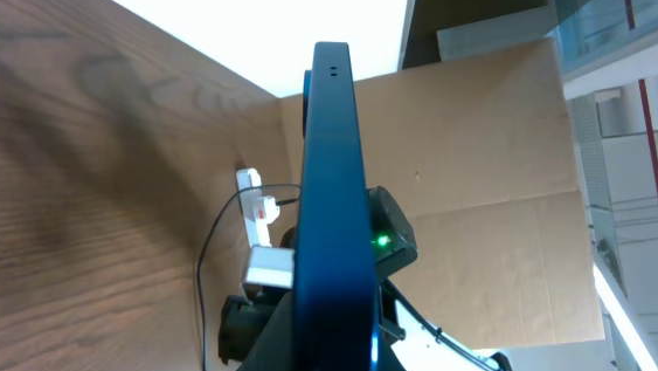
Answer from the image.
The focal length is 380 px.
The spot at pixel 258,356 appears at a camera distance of 63 millimetres.
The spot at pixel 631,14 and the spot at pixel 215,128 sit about 3282 millimetres from each other.
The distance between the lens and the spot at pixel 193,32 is 568 millimetres.
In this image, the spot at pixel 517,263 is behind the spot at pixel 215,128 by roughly 383 millimetres.
